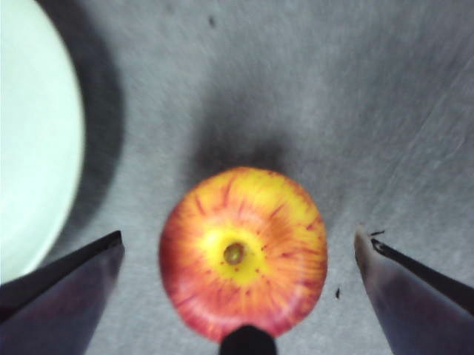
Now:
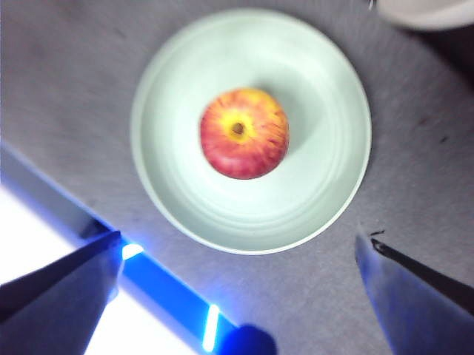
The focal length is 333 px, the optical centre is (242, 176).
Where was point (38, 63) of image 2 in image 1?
out of view
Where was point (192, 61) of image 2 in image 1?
out of view
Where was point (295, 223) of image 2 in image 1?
[34, 239]
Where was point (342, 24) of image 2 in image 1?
out of view
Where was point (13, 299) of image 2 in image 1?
on the gripper
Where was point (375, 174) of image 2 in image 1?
[136, 114]
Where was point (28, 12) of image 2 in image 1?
out of view
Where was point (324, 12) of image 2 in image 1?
out of view
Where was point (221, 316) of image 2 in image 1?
out of view
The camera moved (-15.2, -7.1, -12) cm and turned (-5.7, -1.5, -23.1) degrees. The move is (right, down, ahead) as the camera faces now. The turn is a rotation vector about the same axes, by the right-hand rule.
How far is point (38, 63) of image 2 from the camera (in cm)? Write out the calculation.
Same point in image 1: out of view, so can't triangulate
Depth by eye: about 30.9 cm
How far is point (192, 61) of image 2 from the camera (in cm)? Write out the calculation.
Same point in image 1: out of view, so can't triangulate
Depth by eye: about 28.7 cm
